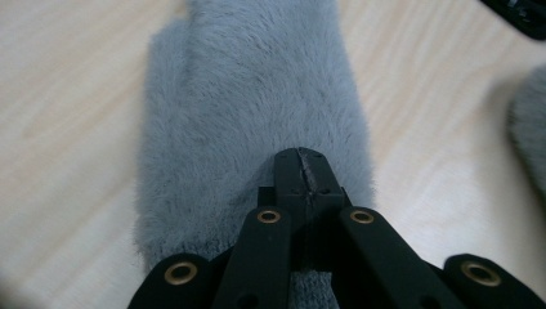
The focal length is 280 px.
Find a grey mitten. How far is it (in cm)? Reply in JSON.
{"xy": [251, 92], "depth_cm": 12.9}
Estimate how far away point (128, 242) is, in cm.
11.2
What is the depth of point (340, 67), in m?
0.151
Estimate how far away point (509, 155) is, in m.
0.146
